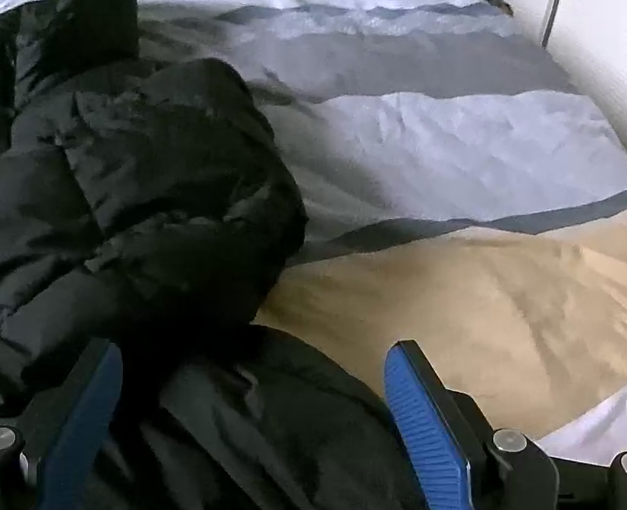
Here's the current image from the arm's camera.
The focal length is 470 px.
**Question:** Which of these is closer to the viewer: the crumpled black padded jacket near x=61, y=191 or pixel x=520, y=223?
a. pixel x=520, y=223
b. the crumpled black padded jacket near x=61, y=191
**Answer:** b. the crumpled black padded jacket near x=61, y=191

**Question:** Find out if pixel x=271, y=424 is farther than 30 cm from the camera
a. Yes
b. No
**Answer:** b. No

